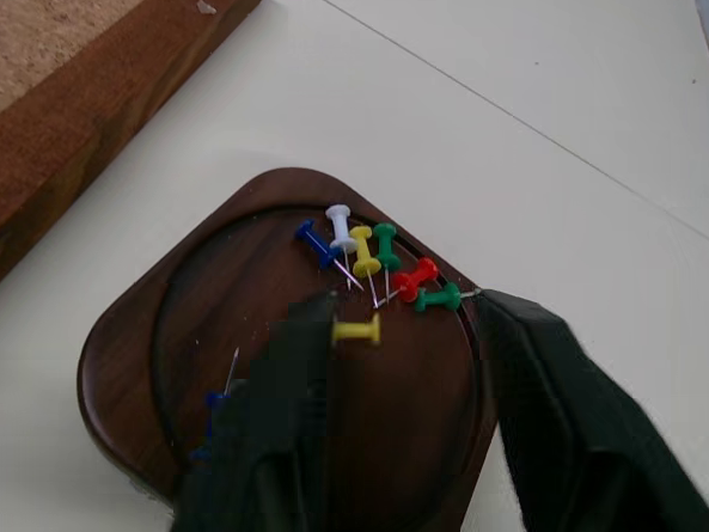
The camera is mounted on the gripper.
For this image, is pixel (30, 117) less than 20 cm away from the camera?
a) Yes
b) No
a
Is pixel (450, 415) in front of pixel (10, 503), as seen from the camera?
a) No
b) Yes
a
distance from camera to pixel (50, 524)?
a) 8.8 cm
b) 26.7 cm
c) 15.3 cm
a
